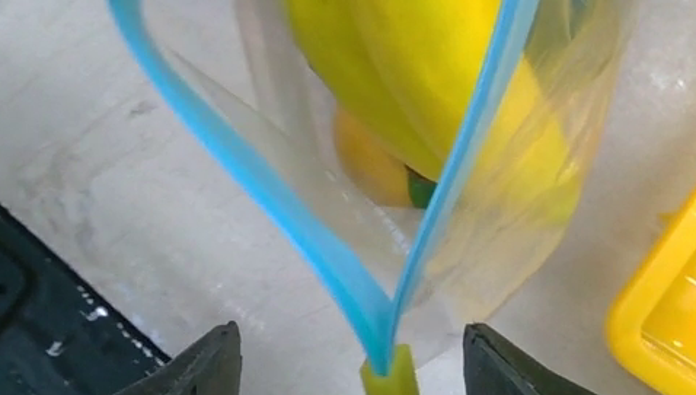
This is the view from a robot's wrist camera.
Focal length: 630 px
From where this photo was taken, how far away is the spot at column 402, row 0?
about 13.6 cm
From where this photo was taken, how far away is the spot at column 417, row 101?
about 15.3 cm
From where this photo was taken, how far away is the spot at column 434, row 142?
about 16.7 cm
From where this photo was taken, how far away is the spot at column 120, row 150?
about 34.5 cm
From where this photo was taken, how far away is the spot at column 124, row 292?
about 33.9 cm
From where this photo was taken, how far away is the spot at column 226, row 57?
about 33.7 cm
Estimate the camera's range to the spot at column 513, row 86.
about 11.1 cm
